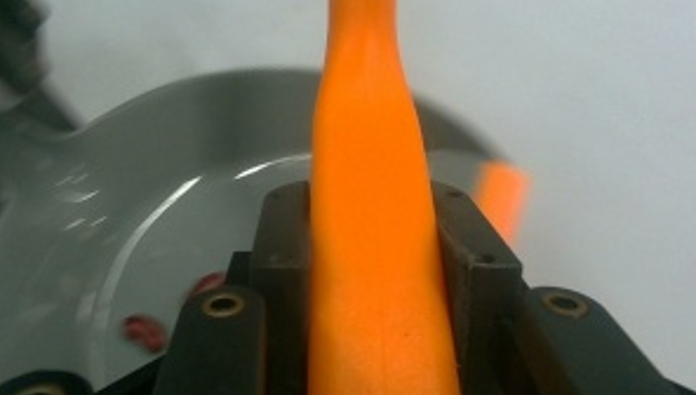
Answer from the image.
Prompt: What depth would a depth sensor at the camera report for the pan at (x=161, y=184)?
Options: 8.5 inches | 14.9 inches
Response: 8.5 inches

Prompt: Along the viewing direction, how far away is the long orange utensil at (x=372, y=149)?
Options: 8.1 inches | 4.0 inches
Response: 4.0 inches

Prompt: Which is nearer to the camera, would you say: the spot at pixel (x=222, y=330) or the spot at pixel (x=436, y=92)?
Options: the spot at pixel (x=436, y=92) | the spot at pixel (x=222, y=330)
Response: the spot at pixel (x=222, y=330)

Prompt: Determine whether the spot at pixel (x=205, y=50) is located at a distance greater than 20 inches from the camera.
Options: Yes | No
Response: No

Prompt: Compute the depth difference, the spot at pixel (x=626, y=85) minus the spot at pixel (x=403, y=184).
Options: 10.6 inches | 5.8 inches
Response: 5.8 inches

